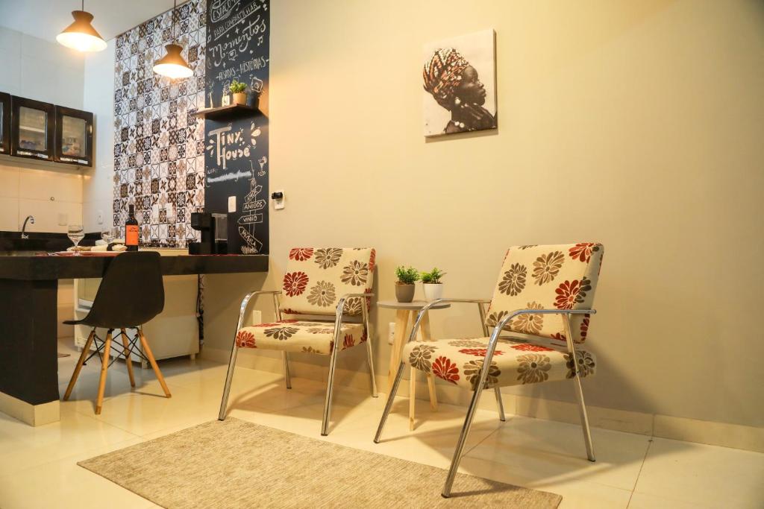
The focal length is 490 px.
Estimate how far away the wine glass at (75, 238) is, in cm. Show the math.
Edges: (81, 225), (75, 254)
Actual size ≈ 15.8 cm
Size in the image = √((81 − 75)² + (254 − 225)²) = 30 px
Depth = focal length × actual size / size in the image = 490 × 15.8 / 30 = 258.1 cm
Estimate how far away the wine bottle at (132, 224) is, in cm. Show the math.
Edges: (131, 204), (131, 250)
Actual size ≈ 26.3 cm
Size in the image = 250 − 204 = 46 px
Depth = focal length × actual size / size in the image = 490 × 26.3 / 46 = 280.2 cm
